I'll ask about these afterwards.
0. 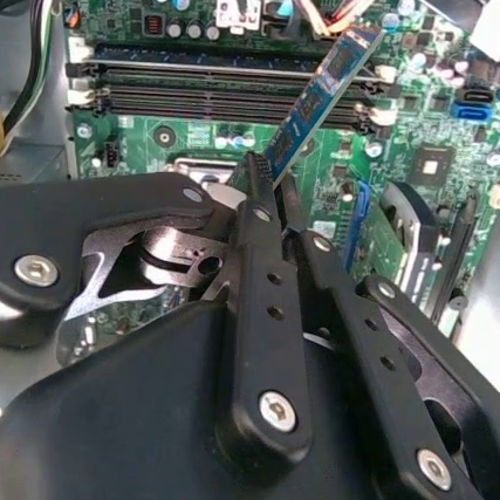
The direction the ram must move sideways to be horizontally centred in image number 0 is left.
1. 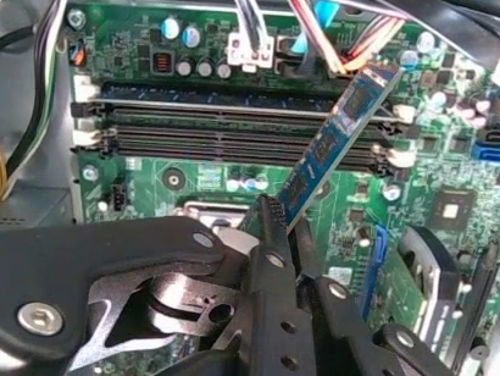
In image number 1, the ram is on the right.
